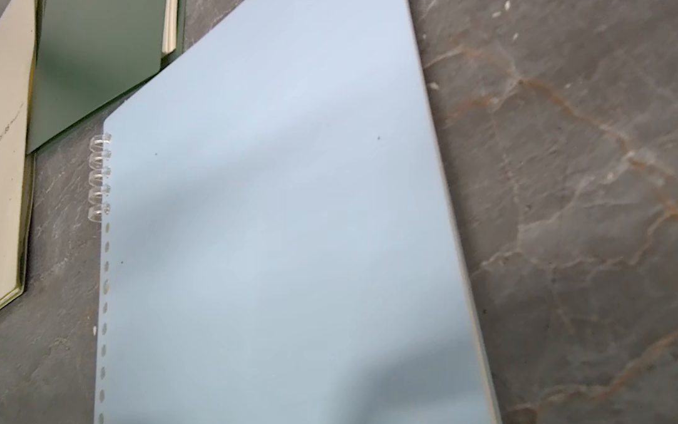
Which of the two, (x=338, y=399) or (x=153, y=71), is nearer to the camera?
(x=338, y=399)

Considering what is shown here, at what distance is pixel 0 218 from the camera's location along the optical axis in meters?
0.353

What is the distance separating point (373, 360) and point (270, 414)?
44 millimetres

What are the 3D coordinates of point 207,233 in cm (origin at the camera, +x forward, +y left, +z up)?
(18.0, 5.2, -1.0)

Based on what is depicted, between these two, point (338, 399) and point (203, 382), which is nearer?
point (338, 399)

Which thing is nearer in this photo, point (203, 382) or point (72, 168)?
point (203, 382)

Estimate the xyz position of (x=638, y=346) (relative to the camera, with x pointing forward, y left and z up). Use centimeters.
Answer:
(7.9, -6.4, -2.7)

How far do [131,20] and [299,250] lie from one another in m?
0.206

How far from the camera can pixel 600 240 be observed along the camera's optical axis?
0.090 meters

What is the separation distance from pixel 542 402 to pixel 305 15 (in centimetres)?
14.9

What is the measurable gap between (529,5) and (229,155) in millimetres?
121

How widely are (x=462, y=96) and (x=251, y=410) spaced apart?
0.116 meters

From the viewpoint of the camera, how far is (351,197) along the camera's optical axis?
0.444ft

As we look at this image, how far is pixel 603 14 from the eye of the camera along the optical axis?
10.2cm

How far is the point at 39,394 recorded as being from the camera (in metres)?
0.267

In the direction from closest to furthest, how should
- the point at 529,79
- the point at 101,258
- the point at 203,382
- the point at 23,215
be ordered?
the point at 529,79 → the point at 203,382 → the point at 101,258 → the point at 23,215

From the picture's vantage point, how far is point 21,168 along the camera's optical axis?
0.343 meters

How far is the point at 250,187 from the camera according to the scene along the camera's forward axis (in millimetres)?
168

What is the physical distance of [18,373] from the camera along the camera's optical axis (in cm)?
29.4

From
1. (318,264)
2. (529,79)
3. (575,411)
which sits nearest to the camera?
(575,411)

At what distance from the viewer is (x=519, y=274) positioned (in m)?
0.100

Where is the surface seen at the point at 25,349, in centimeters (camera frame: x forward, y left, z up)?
(29.4, 20.0, -8.6)

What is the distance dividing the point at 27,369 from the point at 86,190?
0.379 ft
